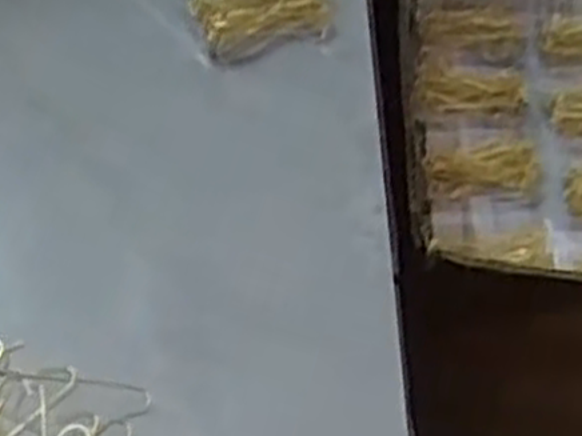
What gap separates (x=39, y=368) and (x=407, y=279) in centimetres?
21.5

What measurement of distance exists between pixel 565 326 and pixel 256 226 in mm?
209

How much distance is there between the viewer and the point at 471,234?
2.159ft

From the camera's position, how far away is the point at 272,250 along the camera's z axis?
445mm

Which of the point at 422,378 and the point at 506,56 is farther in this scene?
the point at 506,56

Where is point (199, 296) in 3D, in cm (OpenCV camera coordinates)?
(-3.7, 3.2, 42.4)

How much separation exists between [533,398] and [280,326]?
0.893 feet

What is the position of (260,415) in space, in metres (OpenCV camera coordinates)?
(-0.011, 0.072, 0.385)

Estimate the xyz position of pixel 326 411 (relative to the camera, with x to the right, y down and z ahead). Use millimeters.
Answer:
(13, 71, 388)

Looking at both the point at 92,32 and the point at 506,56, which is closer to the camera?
the point at 92,32

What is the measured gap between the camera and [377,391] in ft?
1.30

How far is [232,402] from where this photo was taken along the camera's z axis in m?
0.39

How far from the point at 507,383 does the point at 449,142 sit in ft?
0.55

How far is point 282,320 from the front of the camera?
1.387 ft

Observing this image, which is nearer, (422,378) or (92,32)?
(92,32)

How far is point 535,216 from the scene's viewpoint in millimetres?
660

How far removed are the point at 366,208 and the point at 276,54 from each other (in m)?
0.12

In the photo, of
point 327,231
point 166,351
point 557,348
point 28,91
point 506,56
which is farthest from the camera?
point 506,56

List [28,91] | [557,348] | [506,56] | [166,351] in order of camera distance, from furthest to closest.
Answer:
[506,56], [557,348], [28,91], [166,351]

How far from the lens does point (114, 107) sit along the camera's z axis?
1.618 feet

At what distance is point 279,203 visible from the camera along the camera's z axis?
1.507ft

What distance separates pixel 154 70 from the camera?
516 mm

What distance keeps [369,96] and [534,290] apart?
13.5 centimetres
